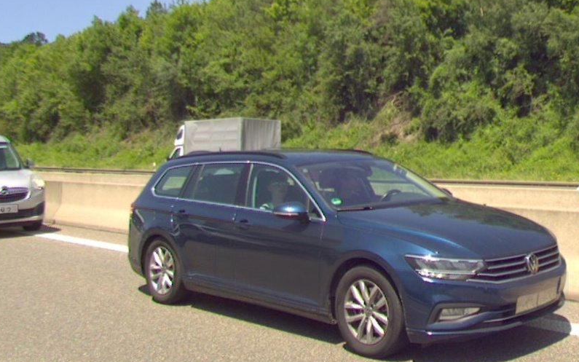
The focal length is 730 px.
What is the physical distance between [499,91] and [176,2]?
145ft

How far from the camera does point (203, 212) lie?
21.8 feet

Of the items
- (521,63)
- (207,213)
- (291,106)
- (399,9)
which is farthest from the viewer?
(291,106)

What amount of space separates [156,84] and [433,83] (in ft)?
111

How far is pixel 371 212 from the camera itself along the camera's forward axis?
17.9 feet

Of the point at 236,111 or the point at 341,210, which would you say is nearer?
the point at 341,210

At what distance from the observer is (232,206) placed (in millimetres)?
6405

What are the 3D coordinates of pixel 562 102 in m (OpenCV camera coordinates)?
(15.01, -4.19, 38.09)

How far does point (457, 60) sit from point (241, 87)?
2214 centimetres

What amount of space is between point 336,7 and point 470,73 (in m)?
14.9

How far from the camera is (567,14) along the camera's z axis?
130ft

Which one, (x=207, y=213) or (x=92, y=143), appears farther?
(x=92, y=143)

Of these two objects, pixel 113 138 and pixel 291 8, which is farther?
pixel 113 138

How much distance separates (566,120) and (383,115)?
43.5 feet

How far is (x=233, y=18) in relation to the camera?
6946cm

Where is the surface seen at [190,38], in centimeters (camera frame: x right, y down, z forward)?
(-910, -1321, 7099)

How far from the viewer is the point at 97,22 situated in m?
82.1

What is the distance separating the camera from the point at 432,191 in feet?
21.8

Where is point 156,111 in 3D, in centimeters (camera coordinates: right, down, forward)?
(-1252, -668, 7361)

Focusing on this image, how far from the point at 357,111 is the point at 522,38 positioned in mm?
15387

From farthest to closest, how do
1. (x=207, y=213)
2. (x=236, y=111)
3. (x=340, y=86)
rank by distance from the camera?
(x=236, y=111) → (x=340, y=86) → (x=207, y=213)

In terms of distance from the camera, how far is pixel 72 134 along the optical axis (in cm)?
8542

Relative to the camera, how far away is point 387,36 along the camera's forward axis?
167ft
